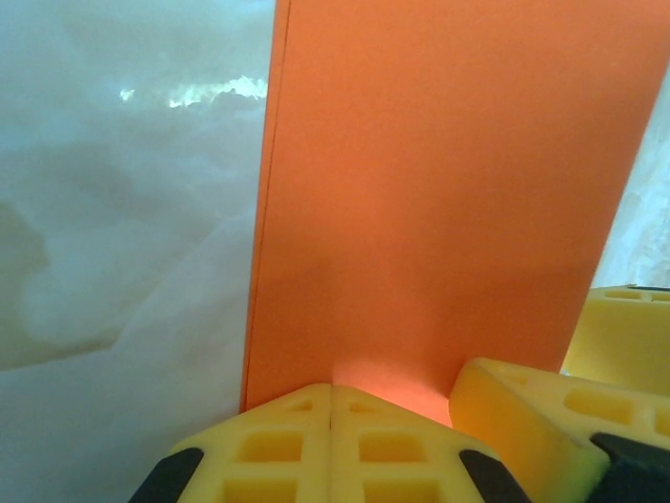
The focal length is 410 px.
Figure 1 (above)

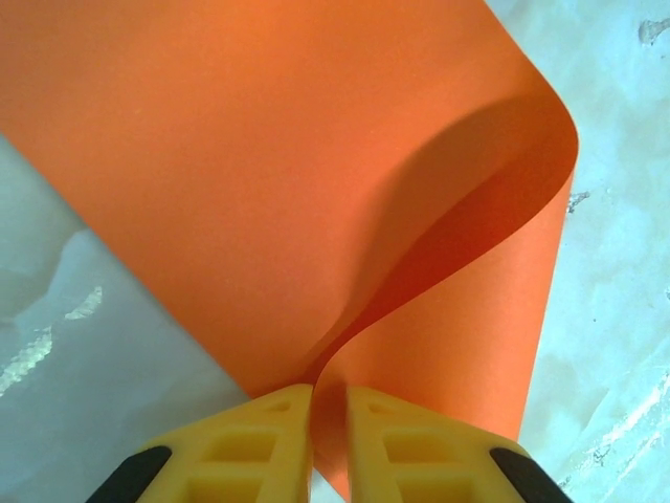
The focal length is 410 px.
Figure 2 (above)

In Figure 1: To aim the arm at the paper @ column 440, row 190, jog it 2.1 cm to the right and 4.7 cm up.
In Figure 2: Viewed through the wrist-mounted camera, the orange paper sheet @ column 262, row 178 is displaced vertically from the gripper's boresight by 4.9 cm up.
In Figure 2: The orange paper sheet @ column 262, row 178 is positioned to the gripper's left.
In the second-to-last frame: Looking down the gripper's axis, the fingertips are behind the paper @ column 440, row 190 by 1.0 cm.
